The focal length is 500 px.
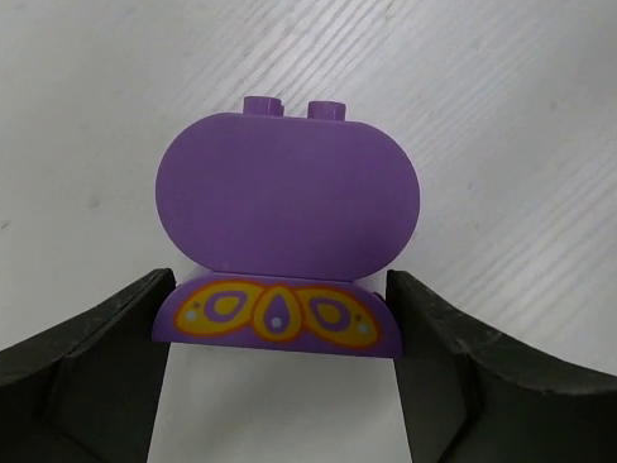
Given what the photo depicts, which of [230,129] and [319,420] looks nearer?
[230,129]

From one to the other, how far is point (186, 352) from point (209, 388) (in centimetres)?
1.5

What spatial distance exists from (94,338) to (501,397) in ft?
0.232

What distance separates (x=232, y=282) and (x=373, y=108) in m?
0.079

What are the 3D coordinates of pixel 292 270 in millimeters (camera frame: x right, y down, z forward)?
(-4, 9, 120)

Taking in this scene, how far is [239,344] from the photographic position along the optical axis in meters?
0.122

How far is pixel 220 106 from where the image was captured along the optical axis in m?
0.166

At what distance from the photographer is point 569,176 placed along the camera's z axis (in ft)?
0.534

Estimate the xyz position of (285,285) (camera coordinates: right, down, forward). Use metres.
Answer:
(-0.006, 0.013, 0.120)

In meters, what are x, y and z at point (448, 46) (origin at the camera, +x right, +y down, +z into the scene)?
(0.045, -0.060, 0.161)

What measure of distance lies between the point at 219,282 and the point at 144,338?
0.073 ft

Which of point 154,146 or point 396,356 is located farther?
point 154,146

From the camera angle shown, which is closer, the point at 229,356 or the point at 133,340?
the point at 133,340

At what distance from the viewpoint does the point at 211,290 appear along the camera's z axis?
0.395ft

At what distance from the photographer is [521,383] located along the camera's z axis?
64 millimetres

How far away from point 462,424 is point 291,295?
2.02 inches

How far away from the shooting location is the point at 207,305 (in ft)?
0.396

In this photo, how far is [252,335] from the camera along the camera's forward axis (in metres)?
0.122

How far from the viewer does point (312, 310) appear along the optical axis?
12.1 cm

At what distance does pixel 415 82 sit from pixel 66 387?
13.4cm

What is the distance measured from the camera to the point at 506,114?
0.531 ft
